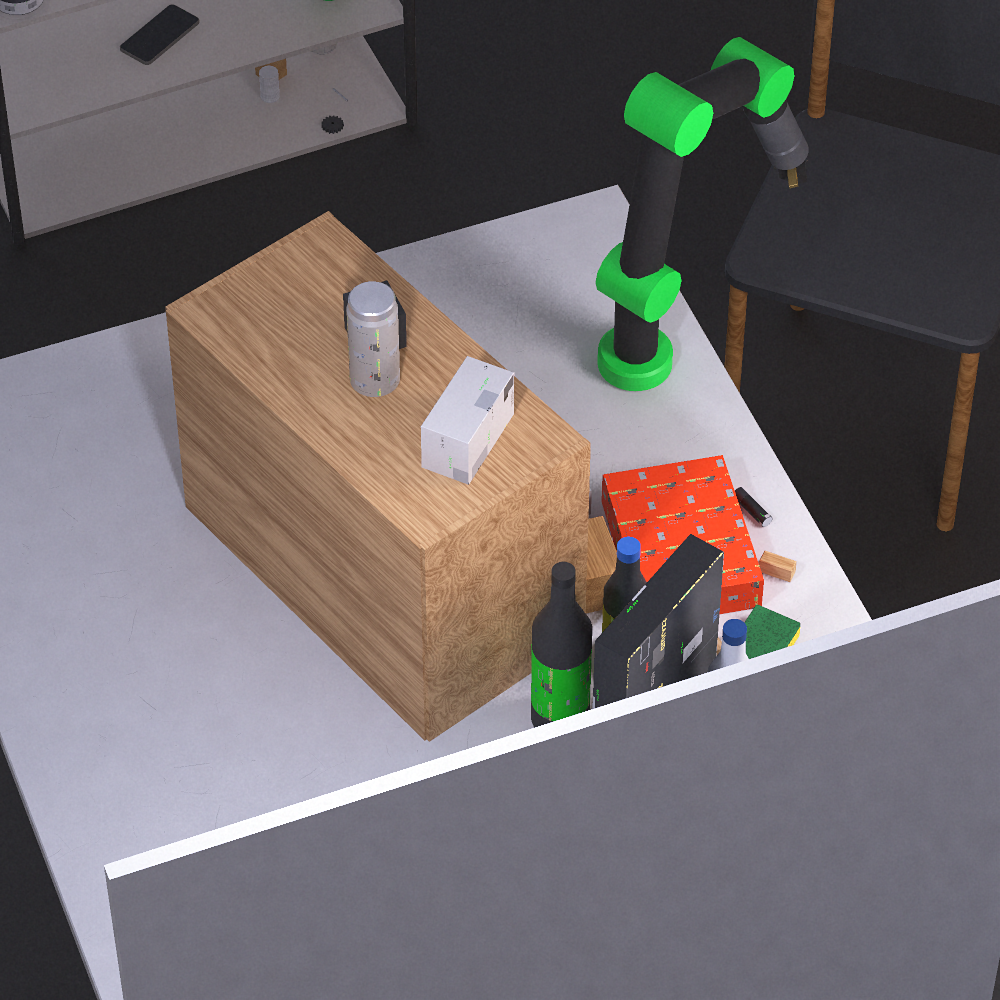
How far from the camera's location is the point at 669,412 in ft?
16.624

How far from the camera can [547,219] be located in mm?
5306

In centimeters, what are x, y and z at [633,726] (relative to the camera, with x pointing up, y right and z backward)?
(-25.1, 14.8, -404.4)

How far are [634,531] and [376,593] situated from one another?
0.436 meters

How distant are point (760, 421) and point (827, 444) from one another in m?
0.121

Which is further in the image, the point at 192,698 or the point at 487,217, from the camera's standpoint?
the point at 487,217

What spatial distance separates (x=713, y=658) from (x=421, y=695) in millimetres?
375

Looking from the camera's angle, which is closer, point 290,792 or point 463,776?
point 463,776

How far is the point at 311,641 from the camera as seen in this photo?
4.809 metres

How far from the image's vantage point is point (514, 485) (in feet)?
14.663

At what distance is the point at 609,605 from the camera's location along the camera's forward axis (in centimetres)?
467.7

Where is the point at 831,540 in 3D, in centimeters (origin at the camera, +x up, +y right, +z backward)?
(-6.6, 54.2, -597.5)

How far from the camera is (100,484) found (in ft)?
16.346

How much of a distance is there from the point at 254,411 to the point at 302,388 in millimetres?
72

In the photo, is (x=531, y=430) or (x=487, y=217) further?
(x=487, y=217)

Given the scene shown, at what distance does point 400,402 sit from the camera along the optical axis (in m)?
4.557

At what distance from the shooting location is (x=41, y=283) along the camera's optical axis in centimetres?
634.4
